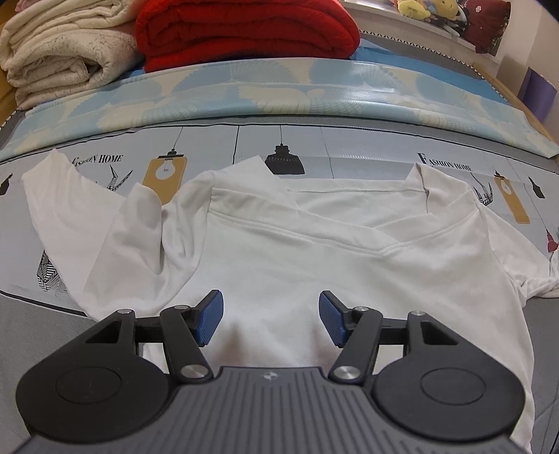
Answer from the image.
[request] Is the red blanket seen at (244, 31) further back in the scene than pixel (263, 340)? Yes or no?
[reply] Yes.
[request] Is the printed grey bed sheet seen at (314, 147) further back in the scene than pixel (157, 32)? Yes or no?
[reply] No.
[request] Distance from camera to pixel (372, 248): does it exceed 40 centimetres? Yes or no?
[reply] No.
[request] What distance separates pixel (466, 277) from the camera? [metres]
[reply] Roughly 0.250 metres.
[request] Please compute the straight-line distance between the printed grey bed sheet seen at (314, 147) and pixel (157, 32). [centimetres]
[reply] Roughly 48.9 centimetres.
